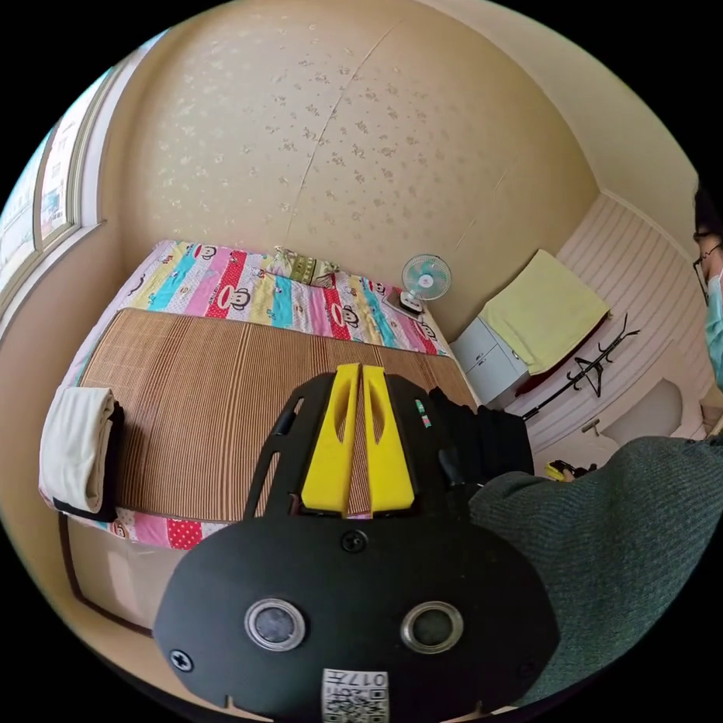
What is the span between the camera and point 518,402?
203.5 cm

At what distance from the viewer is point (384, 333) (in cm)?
134.6

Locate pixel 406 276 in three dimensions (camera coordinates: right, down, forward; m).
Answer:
(0.338, -0.637, 1.555)

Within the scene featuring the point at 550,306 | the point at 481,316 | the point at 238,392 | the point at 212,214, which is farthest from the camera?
the point at 481,316

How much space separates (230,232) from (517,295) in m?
2.612

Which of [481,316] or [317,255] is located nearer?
[317,255]

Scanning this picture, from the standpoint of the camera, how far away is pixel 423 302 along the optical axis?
1840 millimetres

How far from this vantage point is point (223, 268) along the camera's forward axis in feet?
3.715

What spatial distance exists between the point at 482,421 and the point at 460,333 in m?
1.807

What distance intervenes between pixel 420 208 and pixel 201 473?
1.927 m

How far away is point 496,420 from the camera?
36.45 inches

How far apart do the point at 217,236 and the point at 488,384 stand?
2.716 meters

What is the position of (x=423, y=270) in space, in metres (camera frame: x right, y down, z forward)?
(0.447, -0.659, 1.469)

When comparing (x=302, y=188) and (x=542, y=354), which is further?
(x=542, y=354)

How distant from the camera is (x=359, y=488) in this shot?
0.643m

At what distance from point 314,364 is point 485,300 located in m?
2.117

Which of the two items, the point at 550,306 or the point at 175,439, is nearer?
the point at 175,439

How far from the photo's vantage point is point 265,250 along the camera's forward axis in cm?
137.9

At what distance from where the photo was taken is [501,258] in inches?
70.06

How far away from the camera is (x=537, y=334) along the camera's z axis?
1677 millimetres

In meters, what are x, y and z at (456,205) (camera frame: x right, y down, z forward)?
(0.729, -1.213, 1.360)

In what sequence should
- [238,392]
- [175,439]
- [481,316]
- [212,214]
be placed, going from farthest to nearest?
[481,316], [212,214], [238,392], [175,439]

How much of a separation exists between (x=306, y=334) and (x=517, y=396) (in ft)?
7.444
